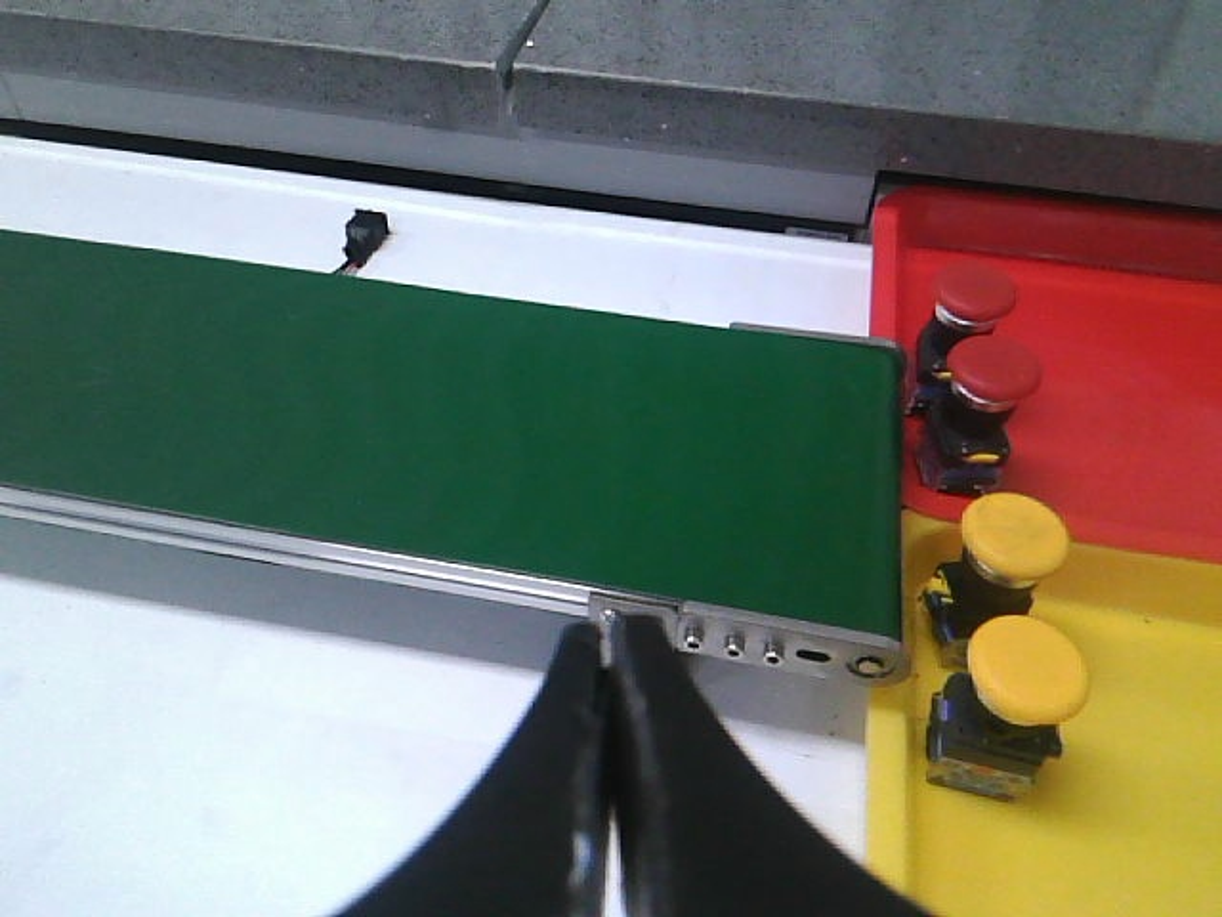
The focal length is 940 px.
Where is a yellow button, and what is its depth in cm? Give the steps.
Location: (1028, 673)
Endpoints: (969, 670), (1085, 670)
Span in pixels = 1085 - 969 = 116 px
Real span ≈ 3.6 cm
Distance from the camera = focal length × real span / span in pixels = 940 × 3.6 / 116 = 29.2 cm
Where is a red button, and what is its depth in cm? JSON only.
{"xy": [995, 367], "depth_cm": 40.2}
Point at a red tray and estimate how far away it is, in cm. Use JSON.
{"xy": [1117, 440], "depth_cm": 47.6}
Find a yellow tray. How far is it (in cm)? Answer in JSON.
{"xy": [1114, 831], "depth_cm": 34.7}
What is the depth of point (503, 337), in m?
0.430
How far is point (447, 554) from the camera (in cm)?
35.0
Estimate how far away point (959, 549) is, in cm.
40.4
